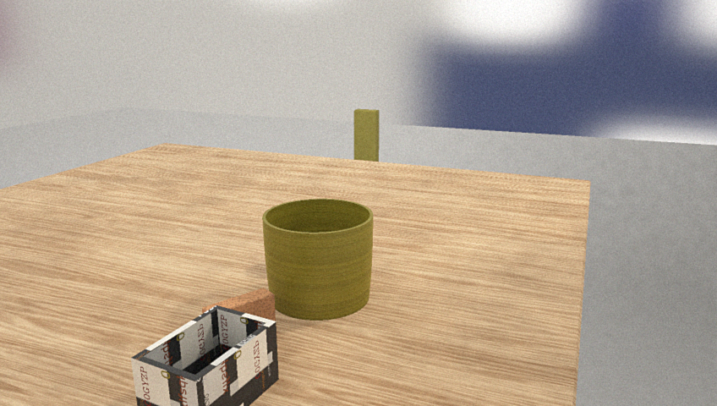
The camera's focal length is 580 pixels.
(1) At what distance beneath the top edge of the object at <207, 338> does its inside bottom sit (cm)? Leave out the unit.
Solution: 4
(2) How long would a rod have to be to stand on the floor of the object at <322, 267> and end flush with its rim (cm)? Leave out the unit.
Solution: 7
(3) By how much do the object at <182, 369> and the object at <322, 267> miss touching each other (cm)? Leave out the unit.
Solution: 7
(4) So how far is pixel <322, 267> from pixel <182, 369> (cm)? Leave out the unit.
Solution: 13
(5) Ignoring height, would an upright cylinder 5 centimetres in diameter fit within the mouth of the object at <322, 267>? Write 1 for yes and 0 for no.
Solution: 1
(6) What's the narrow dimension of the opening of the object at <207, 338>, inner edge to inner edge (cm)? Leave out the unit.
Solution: 4
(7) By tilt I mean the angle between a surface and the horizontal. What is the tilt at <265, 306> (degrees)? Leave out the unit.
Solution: 90
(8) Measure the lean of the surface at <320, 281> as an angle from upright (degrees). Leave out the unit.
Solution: 2
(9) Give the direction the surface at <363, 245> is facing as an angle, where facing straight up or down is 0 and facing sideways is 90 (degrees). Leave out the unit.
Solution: 89
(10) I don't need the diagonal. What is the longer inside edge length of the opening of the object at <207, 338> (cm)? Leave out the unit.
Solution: 6
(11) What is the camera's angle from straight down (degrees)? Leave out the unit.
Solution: 73
